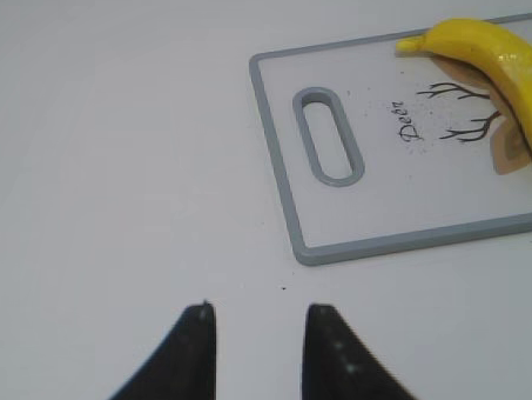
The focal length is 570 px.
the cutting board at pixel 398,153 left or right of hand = Right.
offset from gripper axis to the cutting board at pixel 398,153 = Right by 11.2 centimeters; down by 5.3 centimeters.
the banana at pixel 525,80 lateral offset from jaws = Right by 20.7 centimeters.
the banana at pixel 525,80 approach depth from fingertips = 34.6 centimeters.
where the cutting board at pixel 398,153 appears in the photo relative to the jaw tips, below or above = Above.
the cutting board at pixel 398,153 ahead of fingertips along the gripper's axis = 32.8 centimeters.
